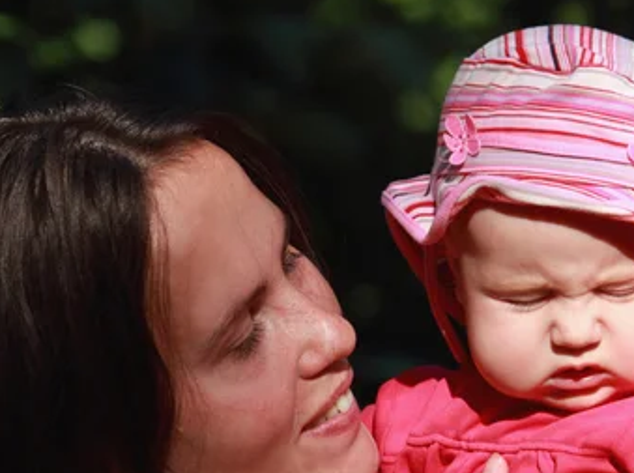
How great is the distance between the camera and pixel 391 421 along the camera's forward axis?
8.12 ft

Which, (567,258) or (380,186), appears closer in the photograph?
(567,258)

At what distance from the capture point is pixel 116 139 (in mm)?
2283

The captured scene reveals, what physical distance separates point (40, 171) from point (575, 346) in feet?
2.38

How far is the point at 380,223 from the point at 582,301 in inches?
84.1

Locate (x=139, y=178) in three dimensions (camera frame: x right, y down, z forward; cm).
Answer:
(-23, -8, 221)

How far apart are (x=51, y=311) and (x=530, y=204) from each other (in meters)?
0.63

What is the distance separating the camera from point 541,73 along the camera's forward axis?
223 cm

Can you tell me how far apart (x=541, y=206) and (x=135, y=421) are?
61 cm

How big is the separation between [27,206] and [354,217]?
85.3 inches

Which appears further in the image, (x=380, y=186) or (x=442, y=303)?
(x=380, y=186)

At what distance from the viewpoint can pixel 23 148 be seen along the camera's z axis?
2225mm

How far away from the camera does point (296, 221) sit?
2603 millimetres

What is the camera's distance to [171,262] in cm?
219

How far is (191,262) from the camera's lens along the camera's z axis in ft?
7.22

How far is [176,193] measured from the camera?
2230 millimetres

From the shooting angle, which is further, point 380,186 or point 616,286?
point 380,186

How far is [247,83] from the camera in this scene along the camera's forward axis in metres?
4.19

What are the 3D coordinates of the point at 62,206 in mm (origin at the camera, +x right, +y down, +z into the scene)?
(-324, -38, 2152)

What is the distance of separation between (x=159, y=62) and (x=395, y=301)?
0.83 m

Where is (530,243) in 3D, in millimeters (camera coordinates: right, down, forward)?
(274, 10, 2160)
